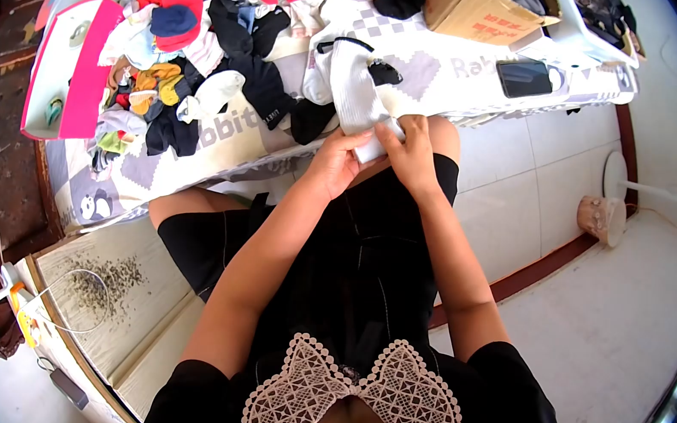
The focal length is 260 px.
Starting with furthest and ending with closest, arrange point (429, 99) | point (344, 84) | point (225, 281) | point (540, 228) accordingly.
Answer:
point (540, 228)
point (429, 99)
point (344, 84)
point (225, 281)

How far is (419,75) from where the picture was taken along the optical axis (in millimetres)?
423

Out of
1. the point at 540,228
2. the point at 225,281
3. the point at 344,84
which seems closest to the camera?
the point at 225,281

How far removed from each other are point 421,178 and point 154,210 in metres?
0.541

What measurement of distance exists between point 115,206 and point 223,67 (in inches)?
16.15

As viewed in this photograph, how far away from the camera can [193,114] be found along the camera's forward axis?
0.369 m

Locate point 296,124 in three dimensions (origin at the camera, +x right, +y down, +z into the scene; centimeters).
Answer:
(-7.2, -15.2, 43.6)

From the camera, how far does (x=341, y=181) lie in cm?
38.4

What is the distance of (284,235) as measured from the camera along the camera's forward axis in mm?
350

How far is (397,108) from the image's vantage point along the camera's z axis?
0.440 m

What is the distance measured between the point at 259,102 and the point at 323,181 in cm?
20.0

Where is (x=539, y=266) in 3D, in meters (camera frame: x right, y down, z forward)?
(0.984, 0.260, 0.988)

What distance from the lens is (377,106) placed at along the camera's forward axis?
0.369 m

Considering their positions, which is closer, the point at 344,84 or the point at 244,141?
the point at 344,84

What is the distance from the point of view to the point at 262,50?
0.380 metres

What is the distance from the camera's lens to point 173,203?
1.599 ft

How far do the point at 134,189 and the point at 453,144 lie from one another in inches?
26.84

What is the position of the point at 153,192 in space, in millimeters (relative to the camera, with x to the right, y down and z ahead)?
(-395, -42, 464)

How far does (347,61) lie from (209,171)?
33.3 cm

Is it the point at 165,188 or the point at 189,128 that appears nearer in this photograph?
the point at 189,128

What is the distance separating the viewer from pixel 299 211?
355mm

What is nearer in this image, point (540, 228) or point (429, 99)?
point (429, 99)

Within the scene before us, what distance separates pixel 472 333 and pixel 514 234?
0.917m
